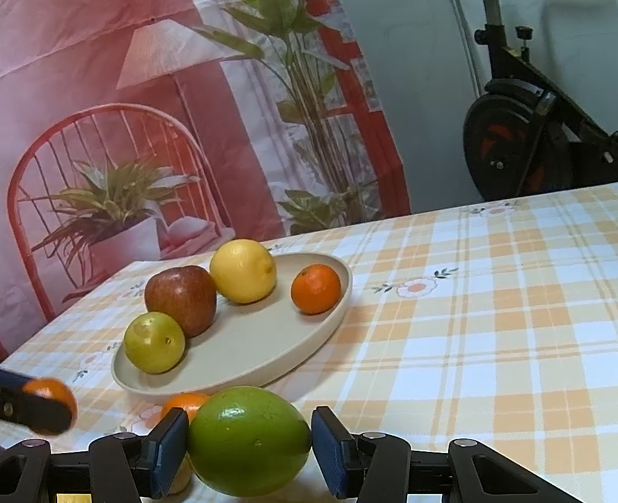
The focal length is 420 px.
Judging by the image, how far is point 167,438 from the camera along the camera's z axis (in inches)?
4.08

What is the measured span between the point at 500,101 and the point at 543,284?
3.693 ft

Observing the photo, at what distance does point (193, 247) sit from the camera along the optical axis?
0.842m

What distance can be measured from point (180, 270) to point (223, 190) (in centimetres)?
55.0

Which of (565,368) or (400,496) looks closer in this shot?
(400,496)

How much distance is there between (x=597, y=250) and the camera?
272mm

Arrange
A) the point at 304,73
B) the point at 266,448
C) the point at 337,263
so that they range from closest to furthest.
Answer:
the point at 266,448 → the point at 337,263 → the point at 304,73

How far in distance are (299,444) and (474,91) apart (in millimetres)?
1689

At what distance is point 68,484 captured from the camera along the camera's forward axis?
7.2 centimetres

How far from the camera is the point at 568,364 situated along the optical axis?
18.1 centimetres

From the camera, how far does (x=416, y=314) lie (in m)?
0.278

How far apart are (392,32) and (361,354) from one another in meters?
1.476

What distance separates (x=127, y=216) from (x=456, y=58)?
4.500ft

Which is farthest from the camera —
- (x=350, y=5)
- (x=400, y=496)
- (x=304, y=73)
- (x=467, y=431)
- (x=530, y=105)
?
(x=350, y=5)

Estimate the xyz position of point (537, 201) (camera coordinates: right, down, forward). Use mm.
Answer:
(246, -61, 402)

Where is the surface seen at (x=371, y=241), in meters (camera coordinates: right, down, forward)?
(0.065, -0.011, 0.436)

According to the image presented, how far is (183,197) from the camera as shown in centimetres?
81.8

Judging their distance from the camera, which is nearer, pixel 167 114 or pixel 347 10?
pixel 167 114

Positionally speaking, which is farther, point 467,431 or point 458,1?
point 458,1

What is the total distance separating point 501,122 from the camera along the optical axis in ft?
3.942

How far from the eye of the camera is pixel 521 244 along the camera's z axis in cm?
32.2

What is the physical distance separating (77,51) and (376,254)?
691mm

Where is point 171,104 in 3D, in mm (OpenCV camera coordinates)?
(-265, -305, 781)
